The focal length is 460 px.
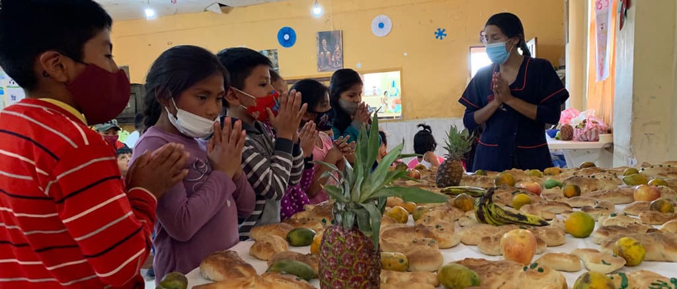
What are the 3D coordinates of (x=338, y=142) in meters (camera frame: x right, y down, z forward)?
(0.00, -0.01, 2.94)

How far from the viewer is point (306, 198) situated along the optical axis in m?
2.69

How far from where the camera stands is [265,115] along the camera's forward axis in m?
2.37

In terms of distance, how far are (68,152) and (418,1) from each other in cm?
829

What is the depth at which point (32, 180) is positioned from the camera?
109 cm

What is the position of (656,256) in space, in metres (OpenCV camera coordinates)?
(1.02, 0.36, 1.47)

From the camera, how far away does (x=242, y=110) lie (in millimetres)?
2359

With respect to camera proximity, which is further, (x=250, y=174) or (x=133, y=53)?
(x=133, y=53)

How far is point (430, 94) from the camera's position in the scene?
877cm

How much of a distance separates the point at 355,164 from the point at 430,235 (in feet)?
2.18

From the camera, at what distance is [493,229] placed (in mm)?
1722

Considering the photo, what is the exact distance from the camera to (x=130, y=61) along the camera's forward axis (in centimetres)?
1066

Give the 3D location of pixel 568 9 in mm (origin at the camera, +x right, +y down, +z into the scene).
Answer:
(3732, -2191, 7402)

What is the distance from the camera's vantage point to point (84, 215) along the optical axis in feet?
3.48

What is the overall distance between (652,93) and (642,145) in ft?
1.49

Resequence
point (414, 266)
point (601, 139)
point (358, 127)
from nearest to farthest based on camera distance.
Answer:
point (414, 266) < point (358, 127) < point (601, 139)

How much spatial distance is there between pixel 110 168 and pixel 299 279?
572mm

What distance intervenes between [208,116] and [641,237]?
1659 millimetres

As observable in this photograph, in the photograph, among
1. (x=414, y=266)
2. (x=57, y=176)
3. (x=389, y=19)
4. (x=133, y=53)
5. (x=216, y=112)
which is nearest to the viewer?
(x=57, y=176)

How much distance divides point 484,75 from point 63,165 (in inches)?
123

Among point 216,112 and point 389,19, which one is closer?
point 216,112

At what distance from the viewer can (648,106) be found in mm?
3822

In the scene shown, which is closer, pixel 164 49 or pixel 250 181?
pixel 250 181
